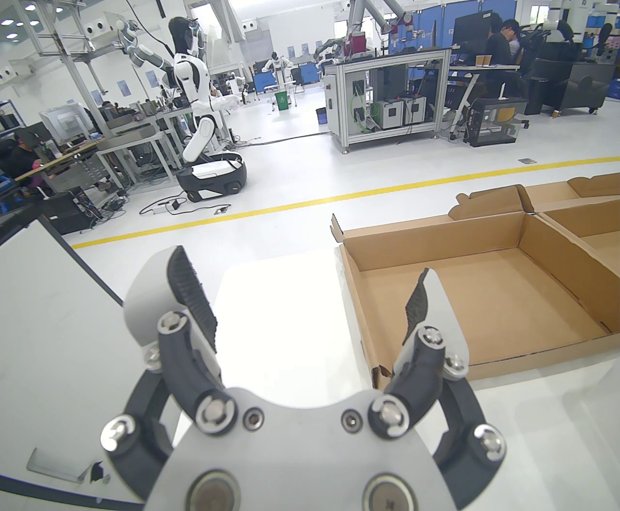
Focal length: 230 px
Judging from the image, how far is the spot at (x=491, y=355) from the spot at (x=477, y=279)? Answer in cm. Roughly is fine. Somewhere around 13 cm.
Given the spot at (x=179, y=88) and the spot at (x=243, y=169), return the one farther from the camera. It would be the spot at (x=243, y=169).
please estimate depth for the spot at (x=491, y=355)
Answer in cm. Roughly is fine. Close to 26 cm.
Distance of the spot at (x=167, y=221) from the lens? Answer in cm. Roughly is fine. Estimated at 228 cm.
